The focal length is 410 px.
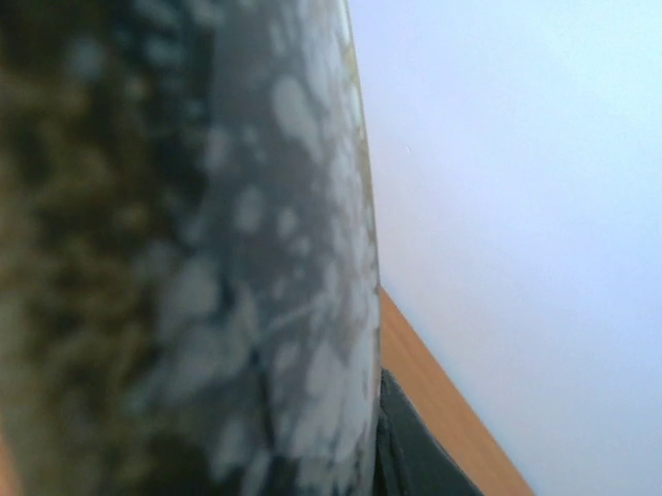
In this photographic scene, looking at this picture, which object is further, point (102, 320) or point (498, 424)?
point (498, 424)

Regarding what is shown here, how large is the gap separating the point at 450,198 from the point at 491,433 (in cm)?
36.4

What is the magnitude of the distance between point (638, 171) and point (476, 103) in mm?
211

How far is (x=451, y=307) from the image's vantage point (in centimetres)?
62.8

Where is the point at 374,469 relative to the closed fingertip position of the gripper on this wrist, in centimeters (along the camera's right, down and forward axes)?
(0.5, -0.2, -4.1)

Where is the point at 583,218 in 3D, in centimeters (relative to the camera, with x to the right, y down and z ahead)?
(31.0, -3.4, 49.2)

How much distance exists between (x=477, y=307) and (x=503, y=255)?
89 mm

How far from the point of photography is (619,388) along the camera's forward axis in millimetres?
497

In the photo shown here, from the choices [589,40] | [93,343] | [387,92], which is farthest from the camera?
[387,92]

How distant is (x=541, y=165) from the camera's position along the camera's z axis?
20.18 inches

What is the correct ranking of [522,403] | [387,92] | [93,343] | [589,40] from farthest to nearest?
1. [387,92]
2. [522,403]
3. [589,40]
4. [93,343]

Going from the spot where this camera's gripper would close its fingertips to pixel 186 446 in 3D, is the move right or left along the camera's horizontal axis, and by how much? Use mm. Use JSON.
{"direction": "left", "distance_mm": 19}

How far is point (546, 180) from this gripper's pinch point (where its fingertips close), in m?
0.51

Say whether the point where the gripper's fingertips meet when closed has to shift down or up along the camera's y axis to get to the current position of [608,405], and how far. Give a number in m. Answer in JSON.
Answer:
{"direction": "down", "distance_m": 0.170}

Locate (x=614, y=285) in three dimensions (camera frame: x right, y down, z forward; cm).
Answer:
(34.2, 4.8, 48.2)

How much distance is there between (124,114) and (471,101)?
0.59 meters

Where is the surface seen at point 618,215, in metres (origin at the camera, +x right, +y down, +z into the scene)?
(0.336, -0.036, 0.468)

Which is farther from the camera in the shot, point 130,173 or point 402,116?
point 402,116

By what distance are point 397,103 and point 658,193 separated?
1.177ft

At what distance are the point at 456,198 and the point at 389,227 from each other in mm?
128

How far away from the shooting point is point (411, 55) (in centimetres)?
60.3

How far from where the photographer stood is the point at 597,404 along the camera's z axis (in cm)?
51.6

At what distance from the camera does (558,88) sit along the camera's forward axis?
0.49 meters

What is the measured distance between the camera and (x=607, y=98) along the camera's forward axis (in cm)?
45.6

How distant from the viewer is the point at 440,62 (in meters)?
0.57

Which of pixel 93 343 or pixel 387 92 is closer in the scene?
pixel 93 343

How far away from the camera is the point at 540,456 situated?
1.884 ft
